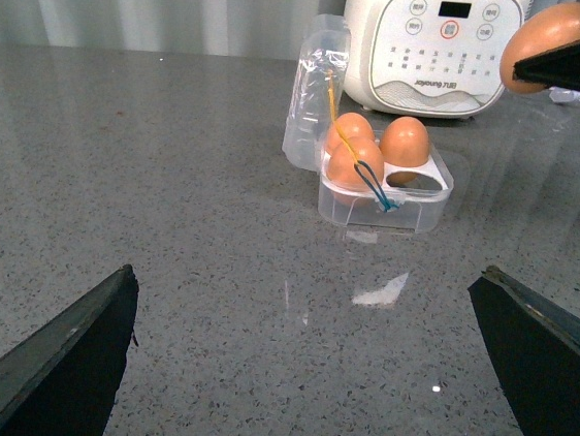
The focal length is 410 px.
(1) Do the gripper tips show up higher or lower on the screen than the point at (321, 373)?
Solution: Higher.
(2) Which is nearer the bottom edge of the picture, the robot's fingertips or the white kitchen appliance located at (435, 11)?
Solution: The robot's fingertips.
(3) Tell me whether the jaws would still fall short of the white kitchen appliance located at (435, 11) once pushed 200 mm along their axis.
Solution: Yes.
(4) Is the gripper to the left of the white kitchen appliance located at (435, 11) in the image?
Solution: Yes.
